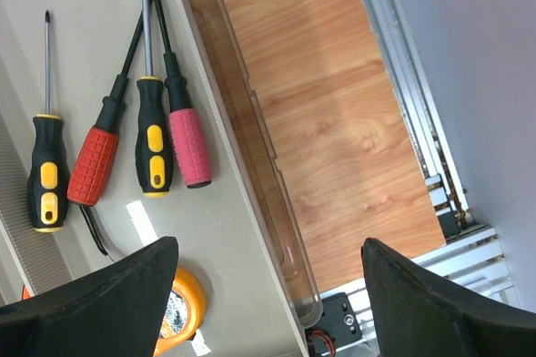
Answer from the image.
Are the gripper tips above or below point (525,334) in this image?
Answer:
above
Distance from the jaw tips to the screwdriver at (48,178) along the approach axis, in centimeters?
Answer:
around 9.1 centimeters
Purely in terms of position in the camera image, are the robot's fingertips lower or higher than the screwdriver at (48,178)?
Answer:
lower
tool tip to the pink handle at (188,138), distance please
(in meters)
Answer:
around 0.131 meters
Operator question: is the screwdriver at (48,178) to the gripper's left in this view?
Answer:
yes
